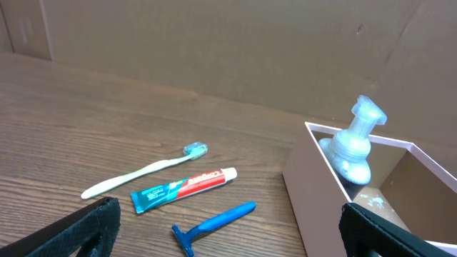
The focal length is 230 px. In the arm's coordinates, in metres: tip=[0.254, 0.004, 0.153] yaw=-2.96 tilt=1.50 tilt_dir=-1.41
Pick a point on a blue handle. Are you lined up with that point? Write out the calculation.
Blue handle: pixel (238, 211)
Where the gripper would land if lowered straight down: below the picture
Offset right in the picture ≈ 0.049 m
Offset up in the picture ≈ 0.135 m
Picture right, in the arm's axes = (cos(yaw), sin(yaw)) = (cos(-2.96), sin(-2.96)) = (-0.984, -0.181)
Picture up, in the arm's axes = (-sin(yaw), cos(yaw)) = (0.181, -0.984)
Move = offset right × picture right + offset up × picture up = 0.049 × (-0.984, -0.181) + 0.135 × (0.181, -0.984) = (-0.024, -0.142) m
Goal = tip + move = (0.254, 0.004) + (-0.024, -0.142) = (0.230, -0.138) m
Length of the move = √((-0.024)² + (-0.142)²) = 0.144 m
Lined up (within 0.02 m)? 0.144 ≥ 0.02, so no
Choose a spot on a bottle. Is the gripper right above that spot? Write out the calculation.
Bottle: pixel (346, 149)
Where the gripper would land if lowered straight down: below the picture
Offset right in the picture ≈ 0.151 m
Offset up in the picture ≈ 0.153 m
Picture right, in the arm's axes = (cos(yaw), sin(yaw)) = (cos(-2.96), sin(-2.96)) = (-0.984, -0.181)
Picture up, in the arm's axes = (-sin(yaw), cos(yaw)) = (0.181, -0.984)
Move = offset right × picture right + offset up × picture up = 0.151 × (-0.984, -0.181) + 0.153 × (0.181, -0.984) = (-0.121, -0.178) m
Goal = tip + move = (0.254, 0.004) + (-0.121, -0.178) = (0.133, -0.174) m
Length of the move = √((-0.121)² + (-0.178)²) = 0.215 m
Lined up (within 0.02 m)? 0.215 ≥ 0.02, so no
